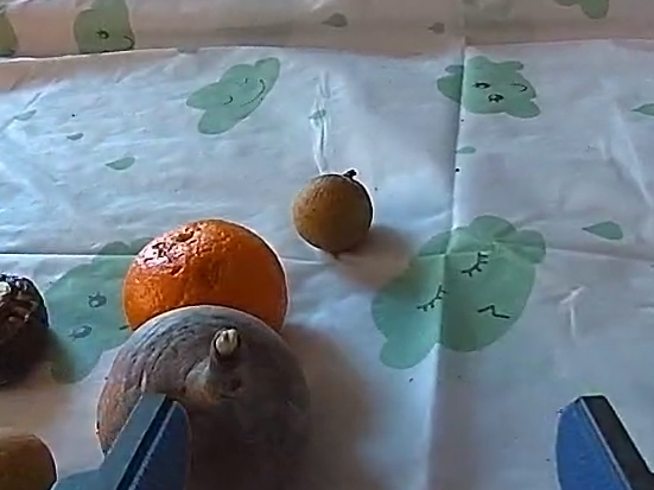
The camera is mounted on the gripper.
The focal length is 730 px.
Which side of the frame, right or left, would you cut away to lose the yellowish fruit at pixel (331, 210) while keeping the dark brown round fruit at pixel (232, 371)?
right
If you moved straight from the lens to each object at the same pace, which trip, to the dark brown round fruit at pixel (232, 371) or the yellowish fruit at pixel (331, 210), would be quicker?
the dark brown round fruit
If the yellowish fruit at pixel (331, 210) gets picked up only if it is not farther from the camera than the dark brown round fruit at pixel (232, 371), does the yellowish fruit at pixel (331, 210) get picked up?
no
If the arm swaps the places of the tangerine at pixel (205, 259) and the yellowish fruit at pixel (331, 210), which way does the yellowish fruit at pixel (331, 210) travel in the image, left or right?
left
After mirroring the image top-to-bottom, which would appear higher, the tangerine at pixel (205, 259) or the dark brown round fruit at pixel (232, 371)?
the dark brown round fruit
